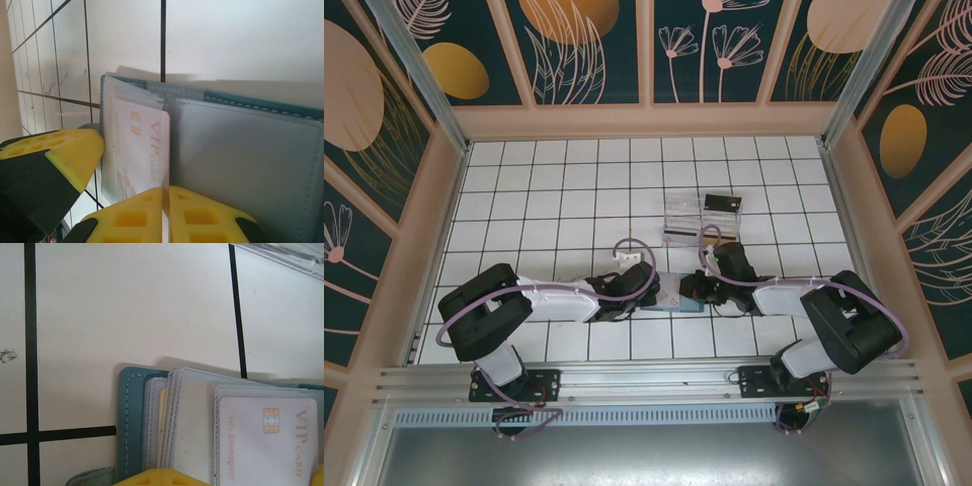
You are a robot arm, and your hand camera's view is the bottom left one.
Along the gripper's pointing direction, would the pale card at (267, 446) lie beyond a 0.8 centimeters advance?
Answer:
Yep
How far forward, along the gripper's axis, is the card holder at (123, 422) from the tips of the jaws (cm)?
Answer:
Approx. 1.4 centimeters.
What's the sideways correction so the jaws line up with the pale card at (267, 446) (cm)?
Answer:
Looks like 4.8 centimeters right.
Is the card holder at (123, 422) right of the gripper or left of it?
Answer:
Left for the card holder at (123, 422).
